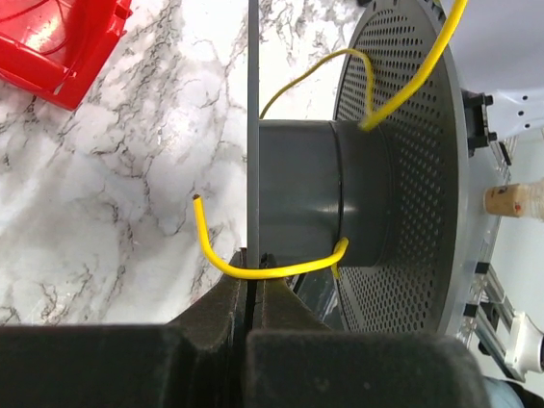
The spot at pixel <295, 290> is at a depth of 46.3 cm.
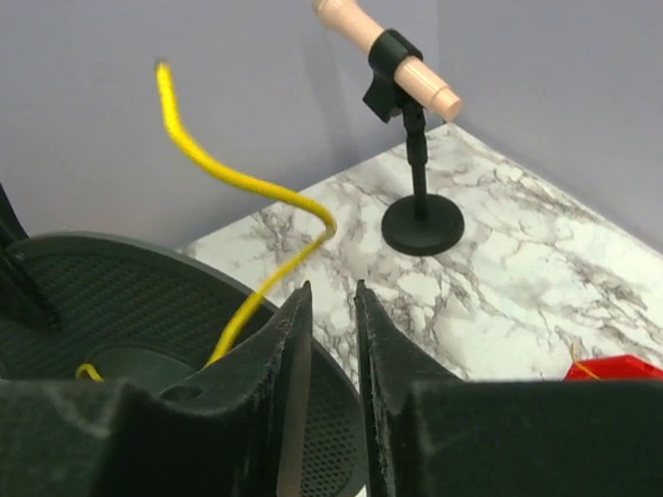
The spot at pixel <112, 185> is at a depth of 65.1 cm.
